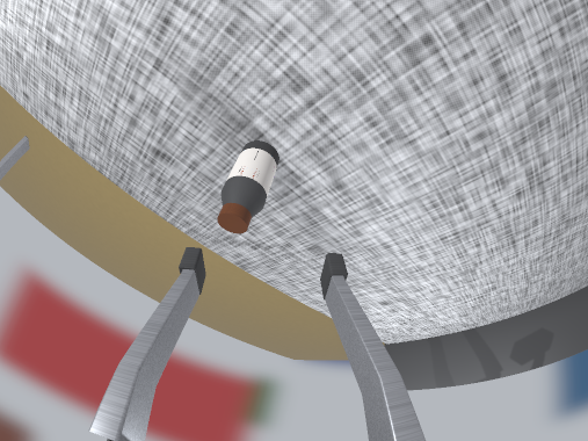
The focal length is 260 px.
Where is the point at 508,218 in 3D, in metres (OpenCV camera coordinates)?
(0.319, 0.004, 0.297)

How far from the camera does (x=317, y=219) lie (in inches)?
14.68

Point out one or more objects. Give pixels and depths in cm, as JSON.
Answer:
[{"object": "bottle", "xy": [247, 186], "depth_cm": 23.8}]

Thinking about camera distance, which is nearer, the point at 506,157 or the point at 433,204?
the point at 506,157

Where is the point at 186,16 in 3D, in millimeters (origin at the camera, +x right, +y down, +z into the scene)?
(-96, -187, 173)

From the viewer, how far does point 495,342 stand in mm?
579

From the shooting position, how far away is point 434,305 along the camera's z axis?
1.805 ft

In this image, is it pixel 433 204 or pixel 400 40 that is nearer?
pixel 400 40

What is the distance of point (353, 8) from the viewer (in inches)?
6.17

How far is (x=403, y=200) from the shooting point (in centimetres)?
31.3

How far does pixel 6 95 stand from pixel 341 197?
2506 mm

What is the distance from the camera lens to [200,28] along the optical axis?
0.601ft

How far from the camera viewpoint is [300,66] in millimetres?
206

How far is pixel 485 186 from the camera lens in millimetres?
266

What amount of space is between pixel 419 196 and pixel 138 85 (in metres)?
0.368

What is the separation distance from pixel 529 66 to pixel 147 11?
374 mm

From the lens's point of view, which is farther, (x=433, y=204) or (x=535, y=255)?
(x=535, y=255)

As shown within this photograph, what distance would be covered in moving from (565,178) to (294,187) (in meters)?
0.392
